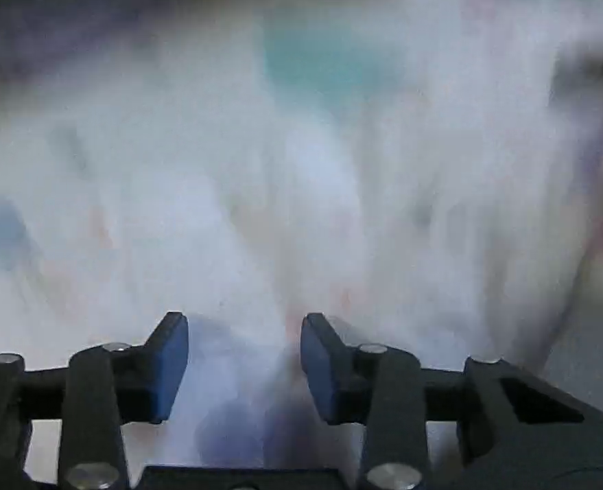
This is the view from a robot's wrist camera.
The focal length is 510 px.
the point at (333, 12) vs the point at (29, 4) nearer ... point at (29, 4)
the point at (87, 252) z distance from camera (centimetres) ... 22.6
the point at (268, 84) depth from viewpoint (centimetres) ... 32.6
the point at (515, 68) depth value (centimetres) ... 34.9
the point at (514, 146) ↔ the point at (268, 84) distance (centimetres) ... 16.3
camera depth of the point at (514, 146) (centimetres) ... 28.1
